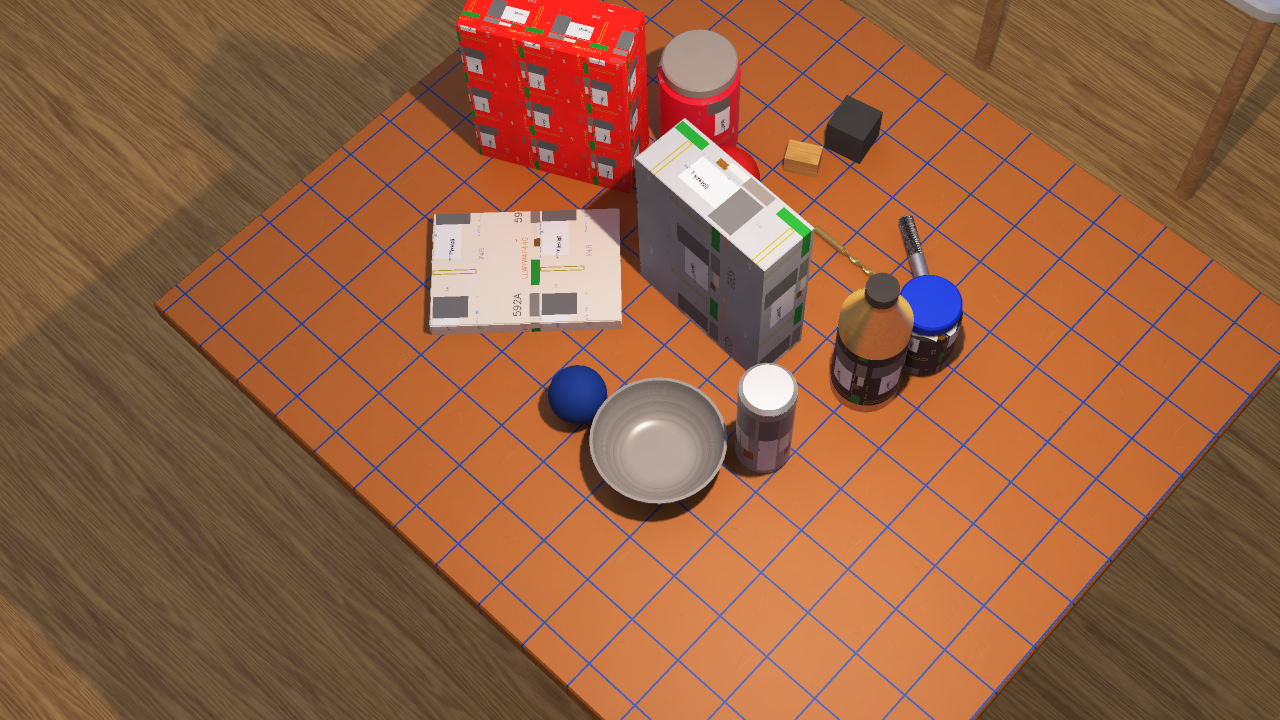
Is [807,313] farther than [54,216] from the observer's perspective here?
No

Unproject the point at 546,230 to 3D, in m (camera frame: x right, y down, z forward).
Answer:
(-0.095, -0.131, 1.755)

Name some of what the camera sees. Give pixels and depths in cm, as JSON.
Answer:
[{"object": "bottle", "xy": [871, 345], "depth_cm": 155.6}, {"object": "block", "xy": [803, 158], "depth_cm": 178.0}]

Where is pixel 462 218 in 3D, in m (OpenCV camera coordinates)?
(-0.180, -0.144, 1.764)

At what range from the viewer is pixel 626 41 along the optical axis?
5.288ft

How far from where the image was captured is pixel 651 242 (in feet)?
5.465

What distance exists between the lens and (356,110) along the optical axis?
9.081 feet

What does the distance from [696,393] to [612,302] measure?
0.452 feet

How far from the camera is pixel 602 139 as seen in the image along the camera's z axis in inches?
67.65

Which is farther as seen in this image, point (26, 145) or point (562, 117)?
point (26, 145)

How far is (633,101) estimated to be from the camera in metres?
1.689

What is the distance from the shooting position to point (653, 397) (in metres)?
1.665

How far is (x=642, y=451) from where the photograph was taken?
1.656 metres

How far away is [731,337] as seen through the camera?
5.471 ft

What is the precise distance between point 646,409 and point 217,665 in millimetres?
972

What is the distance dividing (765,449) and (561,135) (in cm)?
38.9

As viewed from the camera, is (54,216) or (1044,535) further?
(54,216)

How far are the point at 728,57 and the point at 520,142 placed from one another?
23.3 cm
